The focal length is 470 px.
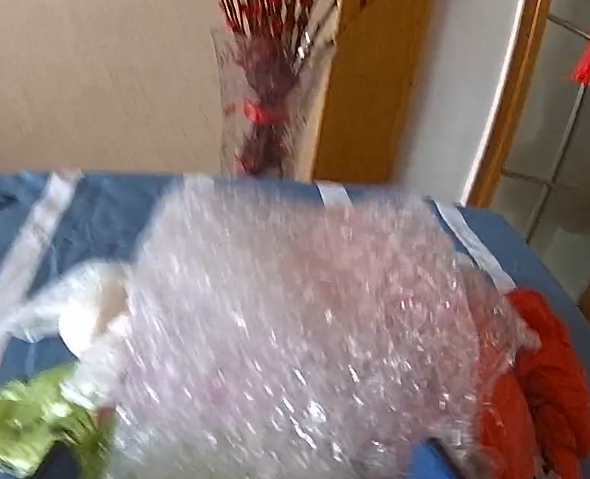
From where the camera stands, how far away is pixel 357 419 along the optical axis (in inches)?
4.76

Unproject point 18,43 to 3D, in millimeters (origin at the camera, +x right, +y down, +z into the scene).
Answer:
(-456, -366, 651)

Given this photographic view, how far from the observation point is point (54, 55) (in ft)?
2.23

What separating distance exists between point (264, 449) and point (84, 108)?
2.565 ft

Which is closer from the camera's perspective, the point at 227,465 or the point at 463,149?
the point at 227,465

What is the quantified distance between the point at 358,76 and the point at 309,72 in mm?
344

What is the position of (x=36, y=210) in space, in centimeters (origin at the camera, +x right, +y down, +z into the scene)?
(-21.9, -3.3, 35.6)

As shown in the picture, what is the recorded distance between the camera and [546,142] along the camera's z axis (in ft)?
4.16

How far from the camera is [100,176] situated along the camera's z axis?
42.4 cm

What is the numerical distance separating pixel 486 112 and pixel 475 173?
0.14 meters

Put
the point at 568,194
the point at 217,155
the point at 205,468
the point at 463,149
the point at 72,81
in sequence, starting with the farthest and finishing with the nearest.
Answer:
the point at 568,194 > the point at 463,149 > the point at 217,155 > the point at 72,81 > the point at 205,468

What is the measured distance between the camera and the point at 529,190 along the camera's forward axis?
1.36m

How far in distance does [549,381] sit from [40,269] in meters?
0.33

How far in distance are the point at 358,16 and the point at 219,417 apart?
2.484ft

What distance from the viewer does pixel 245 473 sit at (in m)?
0.11

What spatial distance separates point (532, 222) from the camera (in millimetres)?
1428

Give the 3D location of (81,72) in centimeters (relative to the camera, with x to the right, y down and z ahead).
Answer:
(-35.5, -30.6, 70.8)

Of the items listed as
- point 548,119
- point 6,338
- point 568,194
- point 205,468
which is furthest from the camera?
point 568,194

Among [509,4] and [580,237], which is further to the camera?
[580,237]

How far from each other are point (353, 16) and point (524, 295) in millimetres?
614

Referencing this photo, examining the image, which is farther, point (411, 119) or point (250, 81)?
point (411, 119)

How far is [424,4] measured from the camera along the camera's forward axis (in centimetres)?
72.3

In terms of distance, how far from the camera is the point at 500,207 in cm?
138.1
